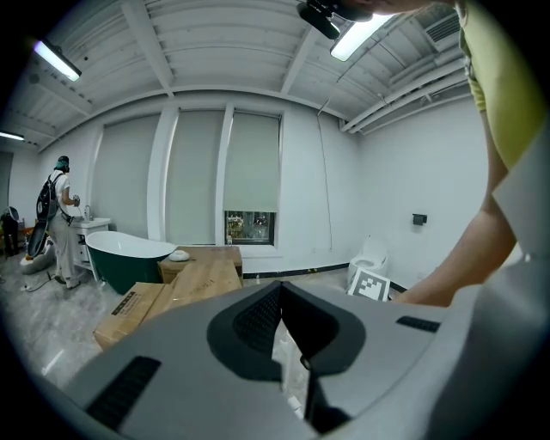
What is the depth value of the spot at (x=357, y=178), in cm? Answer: 210.5cm, roughly.
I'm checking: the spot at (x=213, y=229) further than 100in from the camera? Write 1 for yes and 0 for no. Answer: 0
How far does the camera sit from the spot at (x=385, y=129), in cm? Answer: That's 150.6cm.
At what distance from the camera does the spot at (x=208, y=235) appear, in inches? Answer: About 67.0in.
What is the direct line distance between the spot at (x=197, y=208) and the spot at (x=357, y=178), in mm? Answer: Around 2697mm, point to point.
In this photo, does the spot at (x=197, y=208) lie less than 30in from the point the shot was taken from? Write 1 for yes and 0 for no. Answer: 0
